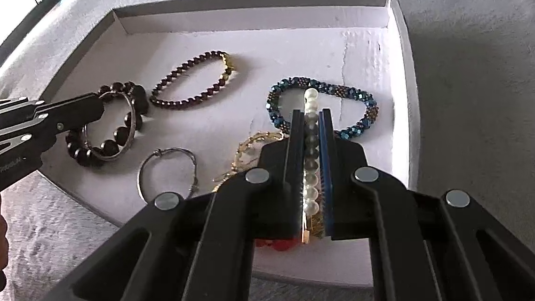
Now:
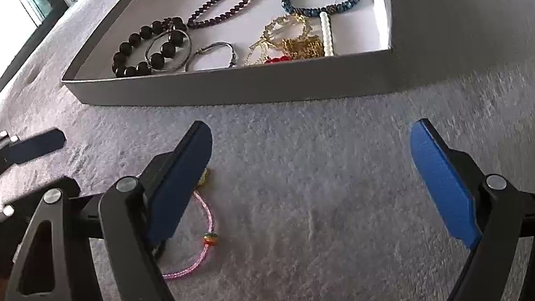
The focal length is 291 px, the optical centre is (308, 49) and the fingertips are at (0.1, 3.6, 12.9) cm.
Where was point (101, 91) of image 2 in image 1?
[54, 166]
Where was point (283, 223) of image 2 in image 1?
out of view
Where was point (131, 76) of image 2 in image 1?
[81, 163]
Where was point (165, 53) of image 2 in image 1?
[120, 140]
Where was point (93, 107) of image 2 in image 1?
[47, 179]
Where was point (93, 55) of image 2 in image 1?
[59, 98]
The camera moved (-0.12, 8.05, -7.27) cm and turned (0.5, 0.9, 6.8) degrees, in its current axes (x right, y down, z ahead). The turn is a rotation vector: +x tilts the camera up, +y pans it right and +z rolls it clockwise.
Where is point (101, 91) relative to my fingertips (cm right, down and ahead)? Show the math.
Same point in image 1: (54, 166)
Lens distortion: too large to triangulate
Estimated depth ≈ 19.6 cm
Right of the camera ≈ -17.3 cm
Down from the camera ≈ 3.5 cm
Offset = (right, down, depth) − fingertips = (-17.3, 3.5, 19.6) − (0.1, 3.6, 12.9) = (-17.4, -0.1, 6.7) cm
If I closed now, would that point be between the fingertips? no
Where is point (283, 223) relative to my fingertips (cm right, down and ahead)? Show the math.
Same point in image 1: out of view, so can't triangulate
Estimated depth ≈ 12.4 cm
Right of the camera ≈ -1.2 cm
Down from the camera ≈ 8.6 cm
Offset = (right, down, depth) − fingertips = (-1.2, 8.6, 12.4) − (0.1, 3.6, 12.9) = (-1.3, 5.0, -0.5) cm
If I closed now, would that point be between the fingertips? no
